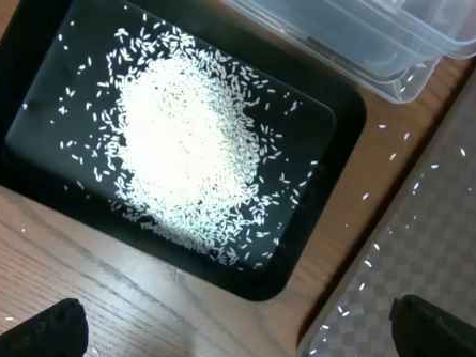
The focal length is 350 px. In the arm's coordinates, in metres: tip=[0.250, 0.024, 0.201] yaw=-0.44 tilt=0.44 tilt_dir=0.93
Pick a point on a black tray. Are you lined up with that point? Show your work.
Black tray: pixel (21, 160)
Spot straight below the gripper: (212, 226)
Offset right in the picture ≈ -0.160 m
Offset up in the picture ≈ 0.054 m
Picture right, in the arm's axes = (cos(yaw), sin(yaw)) = (cos(-0.44), sin(-0.44)) = (0.905, -0.426)
Picture up, in the arm's axes = (-sin(yaw), cos(yaw)) = (0.426, 0.905)
Move = offset right × picture right + offset up × picture up = -0.160 × (0.905, -0.426) + 0.054 × (0.426, 0.905) = (-0.122, 0.117) m
Goal = tip + move = (0.250, 0.024) + (-0.122, 0.117) = (0.128, 0.141) m
Distance to move = √((-0.122)² + 0.117²) = 0.169 m
Lined up (within 0.02 m)? 0.169 ≥ 0.02, so no
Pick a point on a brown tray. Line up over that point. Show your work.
Brown tray: pixel (463, 250)
Spot straight below the gripper: (212, 226)
Offset right in the picture ≈ 0.234 m
Offset up in the picture ≈ -0.023 m
Picture right, in the arm's axes = (cos(yaw), sin(yaw)) = (cos(-0.44), sin(-0.44)) = (0.905, -0.426)
Picture up, in the arm's axes = (-sin(yaw), cos(yaw)) = (0.426, 0.905)
Move = offset right × picture right + offset up × picture up = 0.234 × (0.905, -0.426) + (-0.023) × (0.426, 0.905) = (0.202, -0.120) m
Goal = tip + move = (0.250, 0.024) + (0.202, -0.120) = (0.452, -0.096) m
Distance to move = √(0.202² + (-0.120)²) = 0.235 m
Already lined up (within 0.02 m)? 0.235 ≥ 0.02, so no
